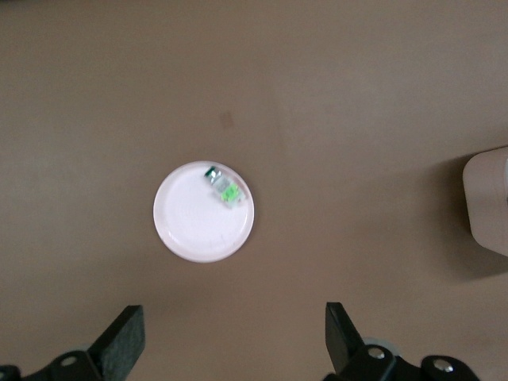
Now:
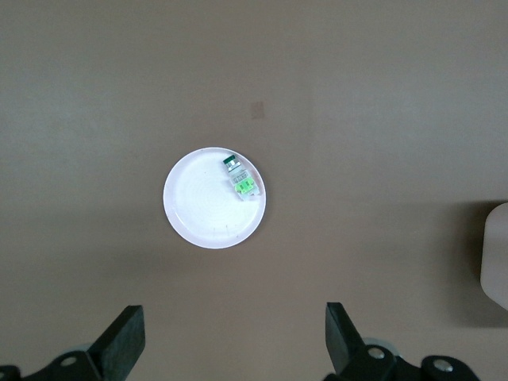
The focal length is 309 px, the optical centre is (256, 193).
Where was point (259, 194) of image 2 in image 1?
[246, 198]
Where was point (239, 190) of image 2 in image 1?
[226, 199]
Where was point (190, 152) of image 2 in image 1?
[171, 172]
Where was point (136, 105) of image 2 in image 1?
[109, 139]
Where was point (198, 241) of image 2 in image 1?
[197, 257]
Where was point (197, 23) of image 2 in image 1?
[151, 51]
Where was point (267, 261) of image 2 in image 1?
[268, 261]
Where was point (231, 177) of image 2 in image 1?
[215, 188]
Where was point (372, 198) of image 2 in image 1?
[353, 178]
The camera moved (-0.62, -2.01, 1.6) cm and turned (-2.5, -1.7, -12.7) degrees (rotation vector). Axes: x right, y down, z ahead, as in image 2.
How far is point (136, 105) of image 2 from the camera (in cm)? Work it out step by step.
In image 1: (109, 139)
Lens distortion: small
With the camera's turn undone = (109, 139) rotated by (2.5, 1.7, 12.7) degrees = (135, 96)
Parallax in y = 96 - 105 = -9 px, too small to triangulate
Depth ≈ 54.9 cm
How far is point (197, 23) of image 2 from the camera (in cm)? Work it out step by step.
In image 1: (151, 51)
Lens distortion: small
With the camera's turn undone = (151, 51) rotated by (2.5, 1.7, 12.7) degrees = (194, 17)
Parallax in y = 17 - 23 = -6 px, too small to triangulate
Depth ≈ 53.5 cm
